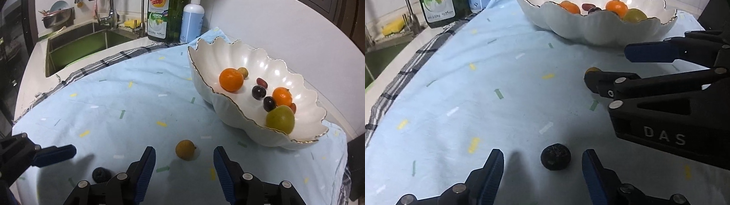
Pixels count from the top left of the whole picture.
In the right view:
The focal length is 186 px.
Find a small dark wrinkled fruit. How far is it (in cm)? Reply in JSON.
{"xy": [555, 156], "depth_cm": 13.0}
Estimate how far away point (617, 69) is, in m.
0.215
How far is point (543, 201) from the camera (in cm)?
11.7
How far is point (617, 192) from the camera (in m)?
0.071
